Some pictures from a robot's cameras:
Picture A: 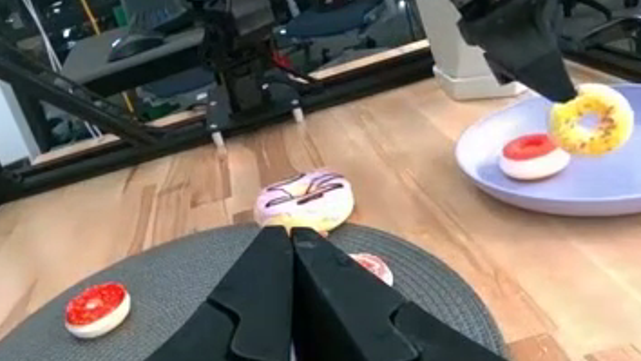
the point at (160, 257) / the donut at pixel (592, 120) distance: 34.7 centimeters
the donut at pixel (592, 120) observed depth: 41.5 centimeters
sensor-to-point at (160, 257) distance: 50.5 centimeters
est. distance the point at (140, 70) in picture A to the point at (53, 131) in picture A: 239.1 centimeters
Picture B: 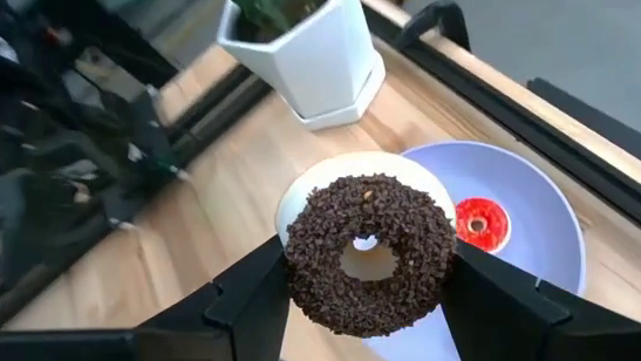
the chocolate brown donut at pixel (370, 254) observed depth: 9.6 centimeters
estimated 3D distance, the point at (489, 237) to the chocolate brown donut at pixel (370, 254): 23.8 centimeters
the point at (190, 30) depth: 223.4 centimeters
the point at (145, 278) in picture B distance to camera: 47.5 centimeters
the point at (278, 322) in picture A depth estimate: 7.1 centimeters
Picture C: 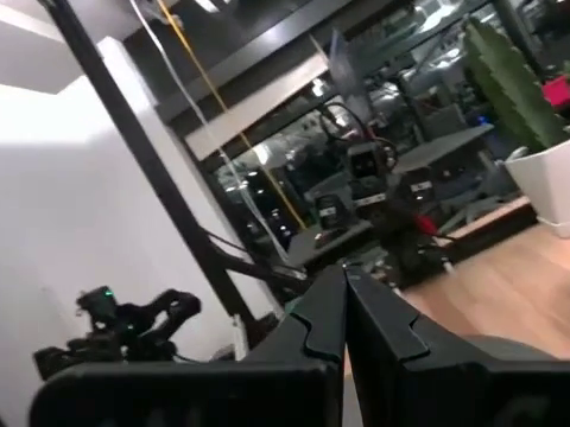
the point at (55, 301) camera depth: 273.4 centimeters
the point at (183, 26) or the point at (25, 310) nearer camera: the point at (25, 310)
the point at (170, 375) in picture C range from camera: 3.5 centimeters
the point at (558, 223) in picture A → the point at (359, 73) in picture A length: 43.8 centimeters
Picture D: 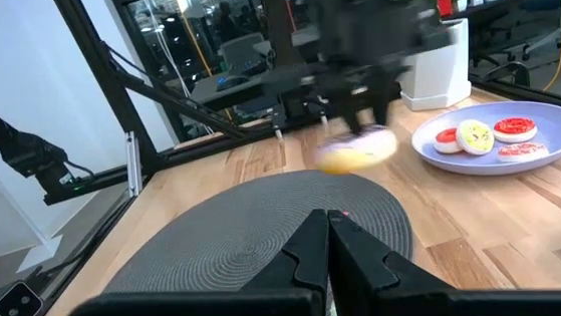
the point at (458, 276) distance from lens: 26.4 centimeters
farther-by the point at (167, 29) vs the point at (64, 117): 59.6 centimeters
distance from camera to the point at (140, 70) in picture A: 109.1 centimeters
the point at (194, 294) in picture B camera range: 6.9 centimeters
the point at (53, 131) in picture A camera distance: 317.5 centimeters
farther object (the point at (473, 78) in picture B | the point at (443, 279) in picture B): the point at (473, 78) in picture B
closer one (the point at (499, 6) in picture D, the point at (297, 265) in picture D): the point at (297, 265) in picture D
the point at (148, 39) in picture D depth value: 345.0 centimeters
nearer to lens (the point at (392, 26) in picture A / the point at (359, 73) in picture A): the point at (359, 73) in picture A
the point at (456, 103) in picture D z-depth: 60.1 centimeters
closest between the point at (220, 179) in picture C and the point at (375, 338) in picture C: the point at (375, 338) in picture C
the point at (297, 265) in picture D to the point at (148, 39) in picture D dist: 384.8 centimeters
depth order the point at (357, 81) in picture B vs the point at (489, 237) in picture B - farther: the point at (357, 81) in picture B
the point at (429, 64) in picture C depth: 370.2 centimeters
